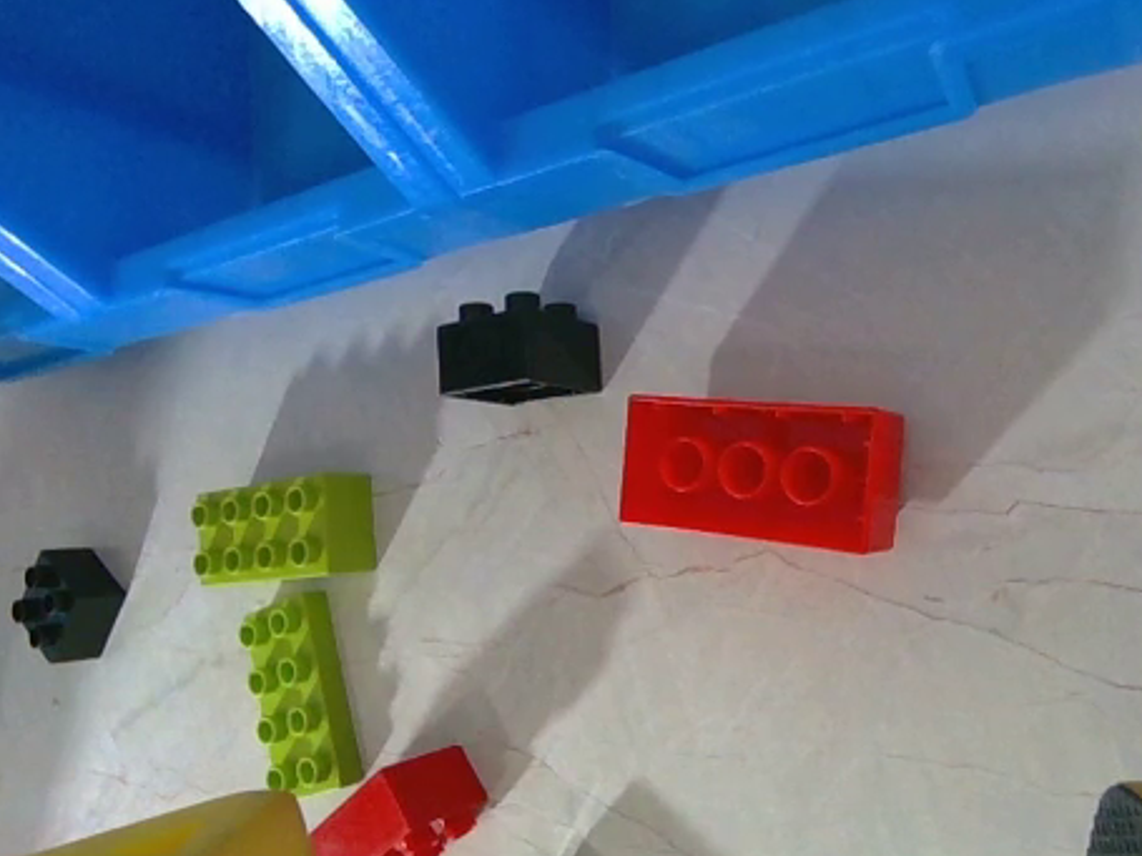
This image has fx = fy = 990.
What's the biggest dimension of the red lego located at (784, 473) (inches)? 2.6
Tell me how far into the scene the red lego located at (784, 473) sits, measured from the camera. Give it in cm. 22.1
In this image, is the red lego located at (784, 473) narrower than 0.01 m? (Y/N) N
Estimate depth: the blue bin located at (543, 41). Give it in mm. 244
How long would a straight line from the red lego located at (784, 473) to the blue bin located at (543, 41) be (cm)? 12.4
